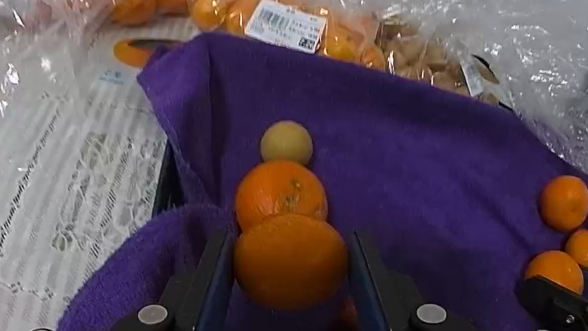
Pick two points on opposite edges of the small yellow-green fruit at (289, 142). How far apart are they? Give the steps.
True span ≈ 2.7 cm
Endpoints: (261, 139), (312, 145)
Span in the image = √((312 − 261)² + (145 − 139)²) = 51 px
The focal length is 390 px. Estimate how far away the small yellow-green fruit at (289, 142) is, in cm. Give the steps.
Distance from the camera = focal length × true span ÷ span in the image = 390 × 2.7 ÷ 51 = 20.6 cm
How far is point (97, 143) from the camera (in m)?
0.192
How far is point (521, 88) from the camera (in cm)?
30.5
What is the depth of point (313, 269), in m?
0.108
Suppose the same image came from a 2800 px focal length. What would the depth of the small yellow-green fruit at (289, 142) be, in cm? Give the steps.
Distance from the camera = focal length × true span ÷ span in the image = 2800 × 2.7 ÷ 51 = 148.2 cm
